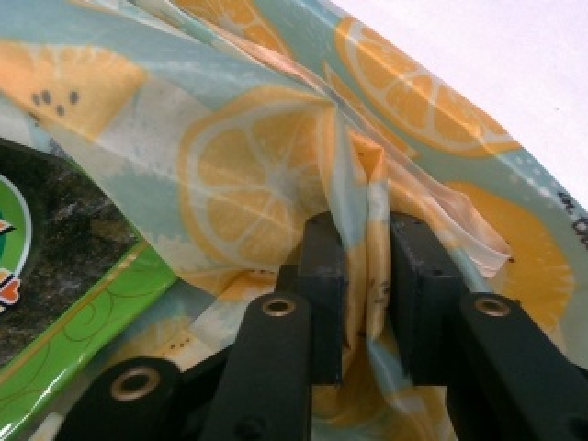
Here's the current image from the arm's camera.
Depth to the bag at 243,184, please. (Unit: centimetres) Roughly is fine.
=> 9
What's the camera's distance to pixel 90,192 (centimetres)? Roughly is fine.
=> 11
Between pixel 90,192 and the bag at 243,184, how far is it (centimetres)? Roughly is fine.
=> 5
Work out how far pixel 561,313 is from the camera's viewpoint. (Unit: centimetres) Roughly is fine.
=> 7
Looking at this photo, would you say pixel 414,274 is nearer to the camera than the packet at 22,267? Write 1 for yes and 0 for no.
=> 1
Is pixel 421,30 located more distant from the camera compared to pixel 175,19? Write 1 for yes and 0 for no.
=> 1
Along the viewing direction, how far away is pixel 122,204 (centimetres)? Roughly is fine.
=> 9
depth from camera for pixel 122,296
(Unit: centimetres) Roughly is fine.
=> 10
